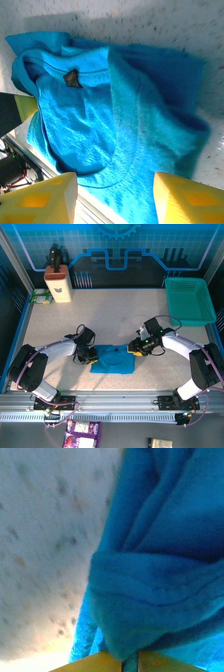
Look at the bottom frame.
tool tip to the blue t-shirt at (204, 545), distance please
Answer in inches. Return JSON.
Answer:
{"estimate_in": 2.1}
